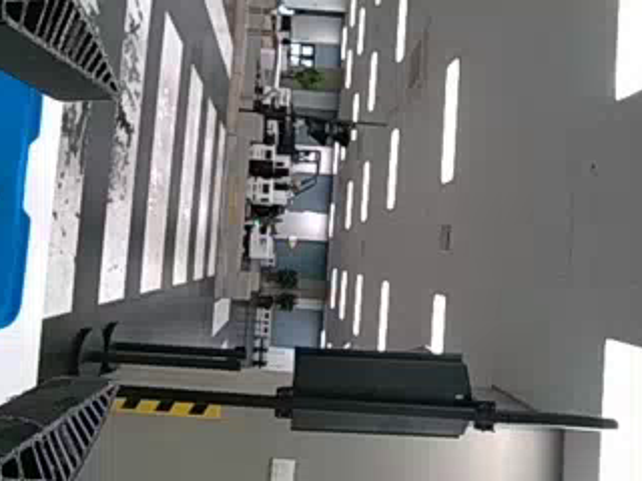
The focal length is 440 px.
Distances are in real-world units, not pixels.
The distance from point <626, 71> to point <303, 227> is 10.13 meters.
From the lens, point <586, 185> is about 2.40 meters away.
Between point <626, 71> and point <524, 417>, the object deeper in the scene is point <626, 71>.
Taking depth into account, point <586, 185> and point <406, 105> are 4.04 meters apart.
Between point <303, 227> and point <201, 171>, the one more in the foreground is point <201, 171>.
The straight-line distance between point <201, 171> and point <524, 417> is 4.15 meters.
